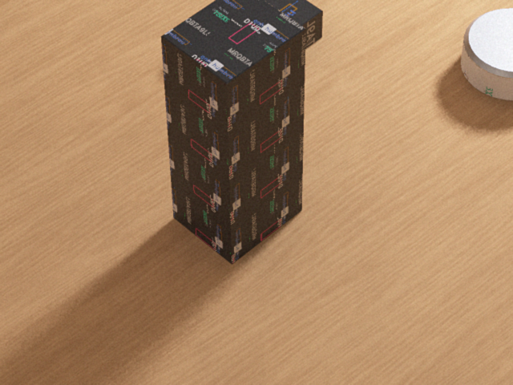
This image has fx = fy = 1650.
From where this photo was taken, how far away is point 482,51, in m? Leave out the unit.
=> 1.39
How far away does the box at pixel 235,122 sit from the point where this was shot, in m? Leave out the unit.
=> 1.17
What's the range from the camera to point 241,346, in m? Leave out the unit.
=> 1.24
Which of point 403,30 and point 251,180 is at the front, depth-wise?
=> point 251,180
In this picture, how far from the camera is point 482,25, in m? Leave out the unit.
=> 1.41
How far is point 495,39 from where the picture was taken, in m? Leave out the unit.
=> 1.40
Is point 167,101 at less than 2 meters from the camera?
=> Yes.
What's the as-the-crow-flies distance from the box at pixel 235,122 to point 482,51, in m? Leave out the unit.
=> 0.31
